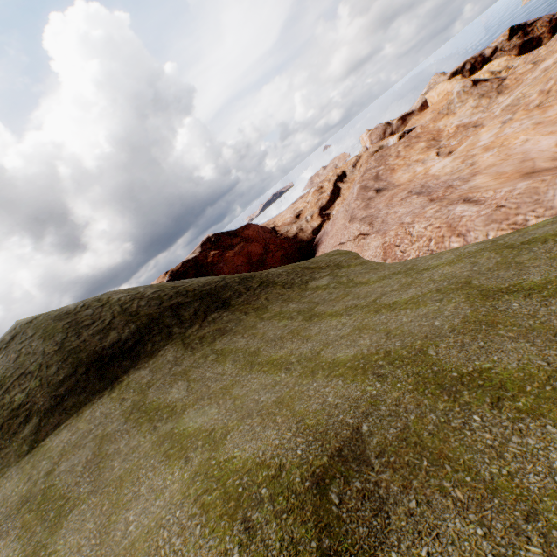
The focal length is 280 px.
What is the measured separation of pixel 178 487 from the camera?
4964 millimetres

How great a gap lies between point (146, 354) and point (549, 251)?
14676 millimetres

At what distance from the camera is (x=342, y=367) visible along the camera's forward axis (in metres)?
6.11

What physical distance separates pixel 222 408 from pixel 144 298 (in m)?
11.3

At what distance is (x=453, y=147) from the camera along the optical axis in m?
24.7

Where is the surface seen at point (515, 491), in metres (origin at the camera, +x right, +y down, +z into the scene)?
(2.43, 2.19, 2.88)

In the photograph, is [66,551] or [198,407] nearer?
[66,551]

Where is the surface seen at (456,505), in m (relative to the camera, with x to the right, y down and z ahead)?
(1.85, 2.36, 2.91)

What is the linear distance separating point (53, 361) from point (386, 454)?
1521 cm

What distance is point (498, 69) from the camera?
4926cm

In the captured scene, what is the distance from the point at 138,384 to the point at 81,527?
5.62 m

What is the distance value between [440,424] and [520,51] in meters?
86.8

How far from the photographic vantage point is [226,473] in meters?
4.46

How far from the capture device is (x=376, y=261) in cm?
1533

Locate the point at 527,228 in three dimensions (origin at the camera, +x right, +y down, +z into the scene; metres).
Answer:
(8.19, -1.64, 9.22)

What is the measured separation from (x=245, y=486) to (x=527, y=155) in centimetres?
1815

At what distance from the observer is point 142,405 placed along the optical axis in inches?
378

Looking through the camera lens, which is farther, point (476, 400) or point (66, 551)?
point (66, 551)

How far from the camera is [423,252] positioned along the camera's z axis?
12.6 meters

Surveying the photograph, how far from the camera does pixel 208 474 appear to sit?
4.67 metres

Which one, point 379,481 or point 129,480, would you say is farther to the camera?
point 129,480

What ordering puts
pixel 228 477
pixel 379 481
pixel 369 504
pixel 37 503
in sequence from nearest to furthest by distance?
1. pixel 369 504
2. pixel 379 481
3. pixel 228 477
4. pixel 37 503

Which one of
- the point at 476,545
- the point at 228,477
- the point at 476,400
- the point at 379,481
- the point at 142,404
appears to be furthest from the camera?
the point at 142,404
